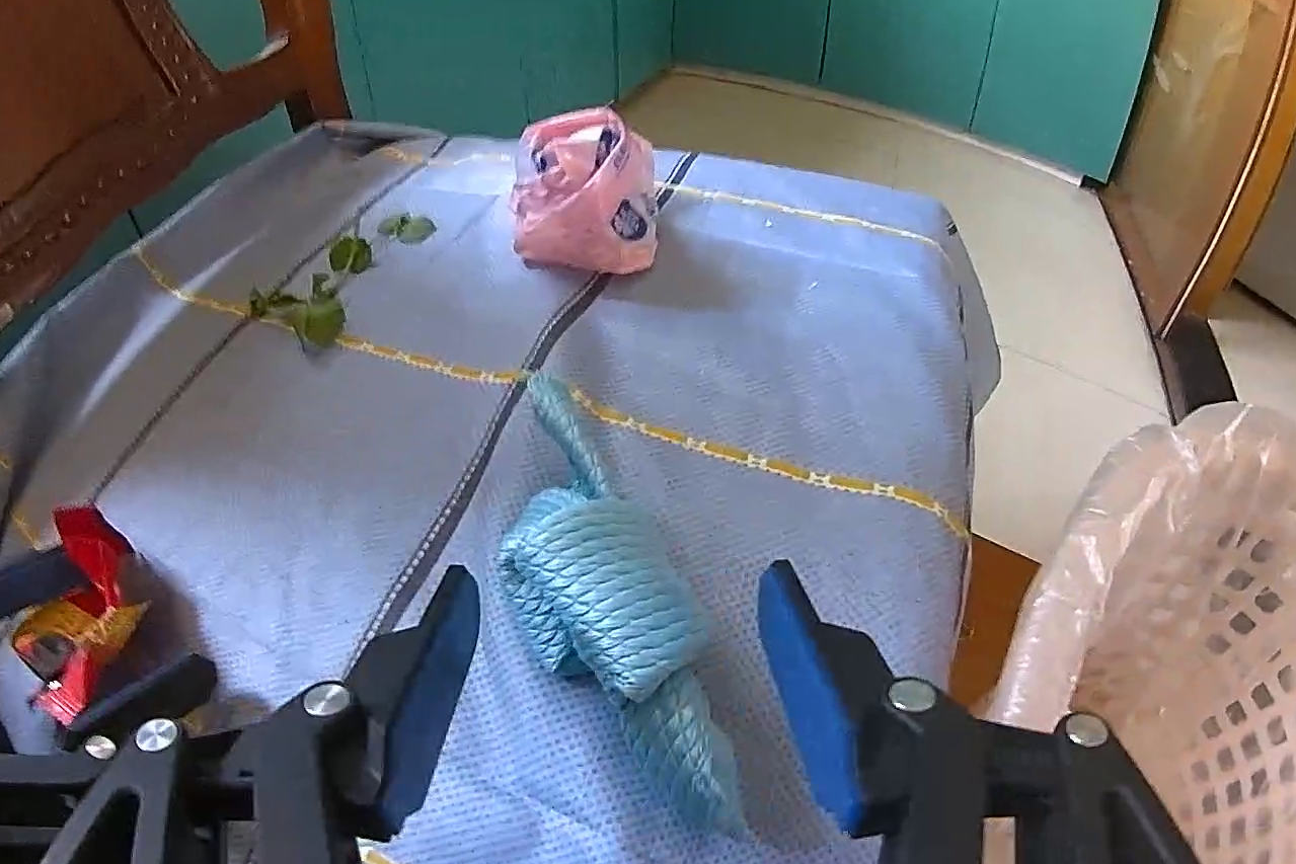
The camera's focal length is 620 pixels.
Input: What's the grasp width for the pink plastic bag, in cm?
Output: 6.3cm.
Input: the depth at the pink plastic bag, in cm?
Output: 23.7cm.
